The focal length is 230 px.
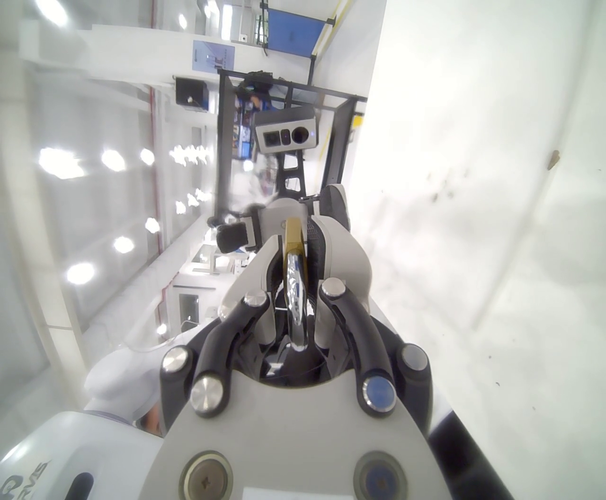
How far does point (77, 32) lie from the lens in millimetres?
2808

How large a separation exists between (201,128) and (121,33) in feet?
6.990

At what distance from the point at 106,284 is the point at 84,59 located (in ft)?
12.645

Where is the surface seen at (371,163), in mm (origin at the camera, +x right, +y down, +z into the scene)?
(144, -160, 463)

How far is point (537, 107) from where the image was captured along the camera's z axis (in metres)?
0.165

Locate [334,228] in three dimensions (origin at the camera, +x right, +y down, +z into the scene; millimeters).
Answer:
(17, -7, 117)

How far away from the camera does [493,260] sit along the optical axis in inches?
7.82

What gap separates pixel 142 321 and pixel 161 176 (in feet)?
10.198

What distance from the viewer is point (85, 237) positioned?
3825 mm

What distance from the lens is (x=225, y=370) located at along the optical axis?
0.212ft

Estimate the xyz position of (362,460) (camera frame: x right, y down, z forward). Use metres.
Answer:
(0.014, 0.048, 0.047)

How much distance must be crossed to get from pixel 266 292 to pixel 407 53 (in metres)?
0.459

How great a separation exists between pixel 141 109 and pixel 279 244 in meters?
5.717

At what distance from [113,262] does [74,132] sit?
7.995ft

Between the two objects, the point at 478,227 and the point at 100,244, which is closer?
the point at 478,227

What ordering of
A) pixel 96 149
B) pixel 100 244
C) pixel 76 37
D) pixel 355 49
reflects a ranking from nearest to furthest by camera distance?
pixel 355 49, pixel 76 37, pixel 96 149, pixel 100 244

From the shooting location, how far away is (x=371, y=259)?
0.432 meters

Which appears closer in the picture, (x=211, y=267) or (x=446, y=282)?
(x=446, y=282)

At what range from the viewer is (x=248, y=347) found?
0.263 feet

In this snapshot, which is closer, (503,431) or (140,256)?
(503,431)

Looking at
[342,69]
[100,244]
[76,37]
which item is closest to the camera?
[342,69]

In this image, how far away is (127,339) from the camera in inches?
173.50

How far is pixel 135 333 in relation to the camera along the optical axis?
453.2 centimetres
